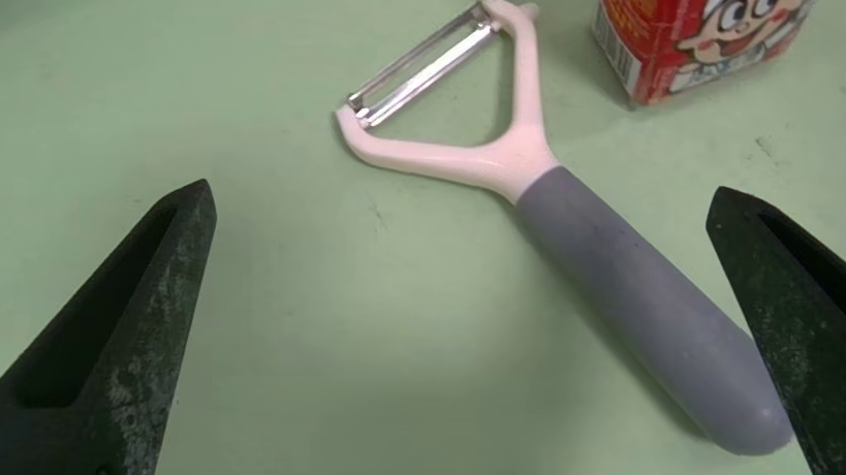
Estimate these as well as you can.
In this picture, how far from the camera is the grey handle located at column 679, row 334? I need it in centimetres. 15.8 cm.
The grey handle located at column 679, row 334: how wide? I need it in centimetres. 2.3 cm.
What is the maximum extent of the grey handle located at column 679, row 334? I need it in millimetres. 85 mm.
